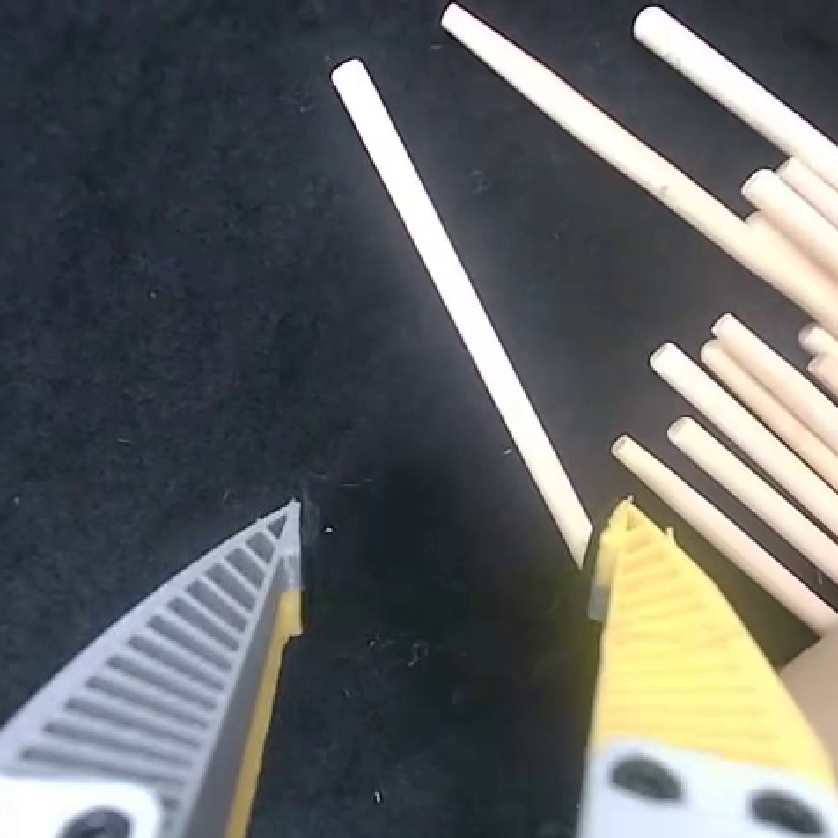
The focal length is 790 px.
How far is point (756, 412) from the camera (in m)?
0.15
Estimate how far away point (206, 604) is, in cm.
9.1
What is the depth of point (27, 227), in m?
0.14
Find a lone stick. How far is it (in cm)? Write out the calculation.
Position in the image: (458, 308)
Endpoints: (343, 63), (585, 548)
Apparent size = sqrt((585 - 343)**2 + (548 - 63)**2) = 542 px
True size ~ 9.8 cm
Depth = focal length * true size / apparent size = 790 * 9.8 / 542 = 14.3 cm
